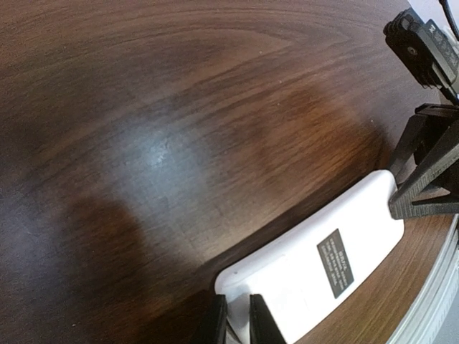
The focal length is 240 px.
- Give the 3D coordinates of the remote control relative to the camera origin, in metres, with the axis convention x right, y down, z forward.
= (0.039, 0.041, 0.107)
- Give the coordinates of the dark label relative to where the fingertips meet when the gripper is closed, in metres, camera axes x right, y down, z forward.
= (0.051, -0.010, 0.019)
